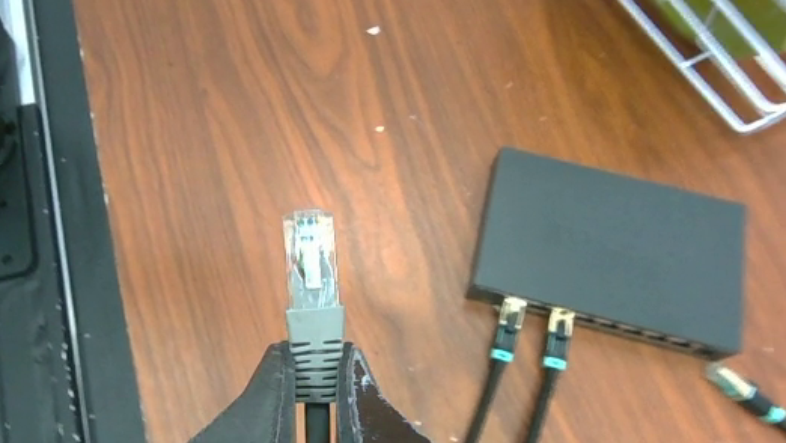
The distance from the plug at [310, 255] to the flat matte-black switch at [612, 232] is 29 cm.
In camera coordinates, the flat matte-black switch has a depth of 36 cm.
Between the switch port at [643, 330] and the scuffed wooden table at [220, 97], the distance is 32 cm.
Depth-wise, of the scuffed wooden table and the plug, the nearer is the plug.
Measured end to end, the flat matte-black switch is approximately 16 cm.
